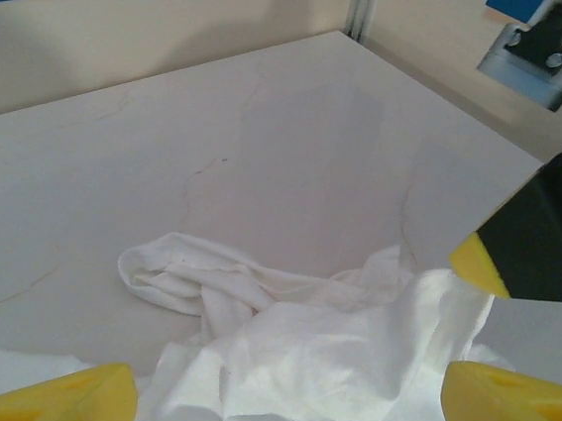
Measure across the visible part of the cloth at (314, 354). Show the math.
True span ≈ 25.5 cm
Edges: (162, 354), (494, 354)
Apparent span = 494 − 162 = 332 px
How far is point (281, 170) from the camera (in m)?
0.497
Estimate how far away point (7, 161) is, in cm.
45.5
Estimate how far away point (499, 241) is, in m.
0.179
